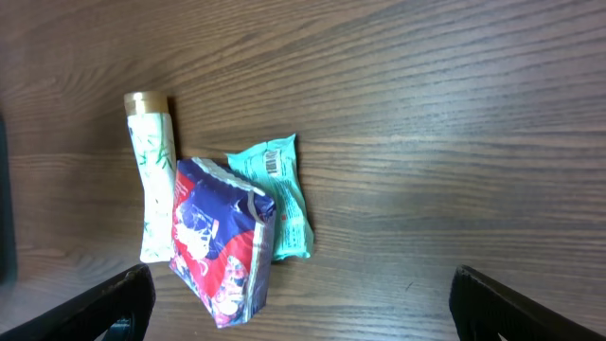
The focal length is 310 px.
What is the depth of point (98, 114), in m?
0.448
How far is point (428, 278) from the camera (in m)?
0.281
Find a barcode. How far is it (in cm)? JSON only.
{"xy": [272, 155], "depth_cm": 30.8}
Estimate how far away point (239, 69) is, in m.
0.346
